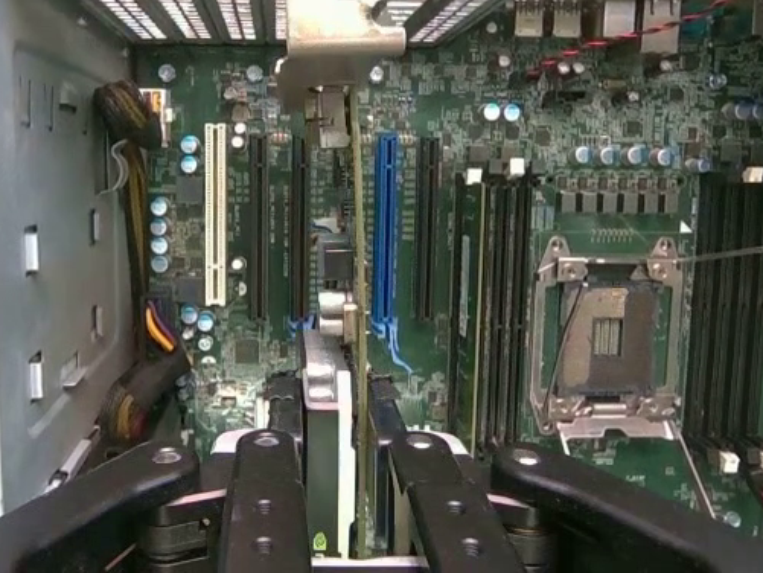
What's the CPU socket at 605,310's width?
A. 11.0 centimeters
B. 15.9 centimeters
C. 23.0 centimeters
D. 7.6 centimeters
D
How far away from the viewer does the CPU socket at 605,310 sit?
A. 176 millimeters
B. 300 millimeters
B
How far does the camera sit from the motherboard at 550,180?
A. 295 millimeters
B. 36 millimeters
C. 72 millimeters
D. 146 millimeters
A
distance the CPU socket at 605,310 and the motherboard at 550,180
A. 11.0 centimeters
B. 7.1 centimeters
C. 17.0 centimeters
B
